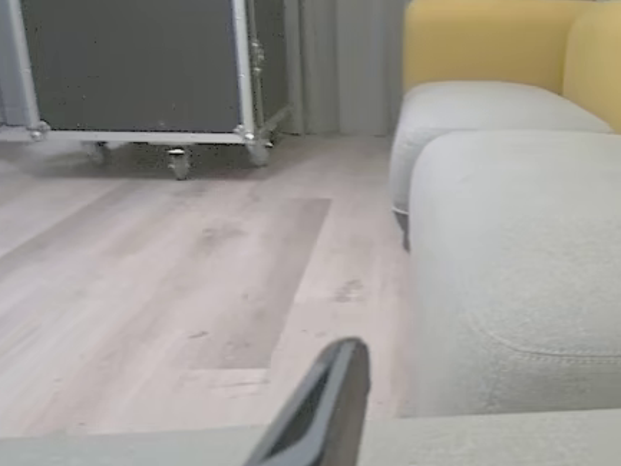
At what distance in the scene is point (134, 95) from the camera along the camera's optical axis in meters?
2.598

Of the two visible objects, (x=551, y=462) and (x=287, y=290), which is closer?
(x=551, y=462)

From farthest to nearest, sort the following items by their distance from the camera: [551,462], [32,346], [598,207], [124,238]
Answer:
1. [124,238]
2. [32,346]
3. [598,207]
4. [551,462]

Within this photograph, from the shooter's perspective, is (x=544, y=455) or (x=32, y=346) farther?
(x=32, y=346)

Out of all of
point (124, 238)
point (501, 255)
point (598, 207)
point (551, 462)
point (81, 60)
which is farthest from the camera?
point (81, 60)

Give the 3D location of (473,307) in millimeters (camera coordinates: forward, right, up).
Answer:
(629, 147, -67)

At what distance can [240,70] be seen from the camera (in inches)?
99.86

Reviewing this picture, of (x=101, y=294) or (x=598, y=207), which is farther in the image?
(x=101, y=294)

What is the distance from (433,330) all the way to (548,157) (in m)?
0.534

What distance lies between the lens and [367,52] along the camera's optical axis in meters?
3.549

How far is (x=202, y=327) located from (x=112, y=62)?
1.407 metres

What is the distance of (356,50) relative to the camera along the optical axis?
355.1 cm

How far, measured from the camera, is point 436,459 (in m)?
0.334

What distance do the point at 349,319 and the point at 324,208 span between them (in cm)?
85.2

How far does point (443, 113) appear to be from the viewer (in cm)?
179.8

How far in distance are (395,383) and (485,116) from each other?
827mm

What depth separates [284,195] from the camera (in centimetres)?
241.1

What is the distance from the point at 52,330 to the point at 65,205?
93.6 cm

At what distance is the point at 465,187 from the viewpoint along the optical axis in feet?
3.342

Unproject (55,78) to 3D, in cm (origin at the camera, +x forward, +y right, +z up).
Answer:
(261.2, -79.8, 49.4)

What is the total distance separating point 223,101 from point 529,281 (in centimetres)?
205.1

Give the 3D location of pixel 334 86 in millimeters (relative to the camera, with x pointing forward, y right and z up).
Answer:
(3607, 134, 713)

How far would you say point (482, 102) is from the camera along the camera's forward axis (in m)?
1.982
